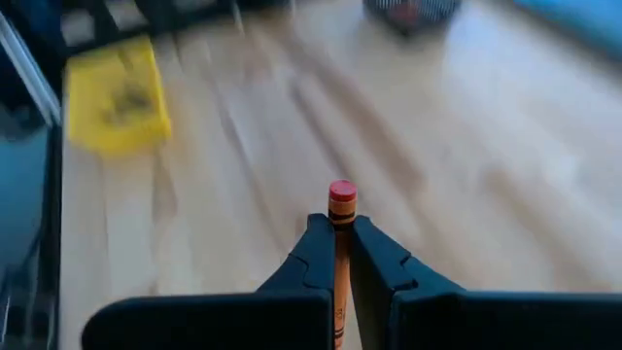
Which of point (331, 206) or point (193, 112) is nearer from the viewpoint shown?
point (331, 206)

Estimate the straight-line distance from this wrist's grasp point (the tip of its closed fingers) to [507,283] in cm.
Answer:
25.2

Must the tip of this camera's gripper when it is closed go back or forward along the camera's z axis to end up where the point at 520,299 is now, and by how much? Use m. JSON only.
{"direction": "back", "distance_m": 0.074}

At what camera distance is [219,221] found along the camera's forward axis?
0.346 meters

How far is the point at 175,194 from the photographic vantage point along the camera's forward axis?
369mm

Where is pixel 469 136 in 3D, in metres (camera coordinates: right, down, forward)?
(0.183, -0.046, 0.377)

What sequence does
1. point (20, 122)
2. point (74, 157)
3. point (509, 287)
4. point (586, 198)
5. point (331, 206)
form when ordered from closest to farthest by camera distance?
point (331, 206) → point (509, 287) → point (586, 198) → point (74, 157) → point (20, 122)

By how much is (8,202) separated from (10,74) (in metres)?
0.249

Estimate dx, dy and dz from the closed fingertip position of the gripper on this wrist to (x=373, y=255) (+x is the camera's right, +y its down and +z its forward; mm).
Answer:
(3, 0, -35)

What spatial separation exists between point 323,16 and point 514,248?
0.459 metres

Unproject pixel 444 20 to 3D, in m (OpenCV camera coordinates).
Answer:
(0.200, -0.242, 0.491)

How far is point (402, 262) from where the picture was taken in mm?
71

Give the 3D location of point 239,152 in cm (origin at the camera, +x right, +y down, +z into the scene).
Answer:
(-9.8, -2.9, 39.6)

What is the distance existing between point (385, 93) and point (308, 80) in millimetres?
112

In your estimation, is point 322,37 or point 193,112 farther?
point 322,37

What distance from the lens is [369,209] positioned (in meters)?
0.337

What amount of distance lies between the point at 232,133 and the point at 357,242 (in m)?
0.358

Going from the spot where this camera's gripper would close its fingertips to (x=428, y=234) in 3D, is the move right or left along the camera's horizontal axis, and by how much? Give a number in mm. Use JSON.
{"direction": "right", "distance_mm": 101}

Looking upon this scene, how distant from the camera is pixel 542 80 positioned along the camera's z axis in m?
0.416

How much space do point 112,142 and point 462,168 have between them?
41.8cm

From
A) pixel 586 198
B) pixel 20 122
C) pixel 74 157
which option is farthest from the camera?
pixel 20 122

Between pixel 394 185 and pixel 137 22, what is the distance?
51.8cm

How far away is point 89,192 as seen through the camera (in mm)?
382

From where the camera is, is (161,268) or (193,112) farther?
(193,112)

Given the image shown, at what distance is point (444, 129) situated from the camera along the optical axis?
0.386 metres

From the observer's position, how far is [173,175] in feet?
1.262

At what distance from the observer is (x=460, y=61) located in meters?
0.449
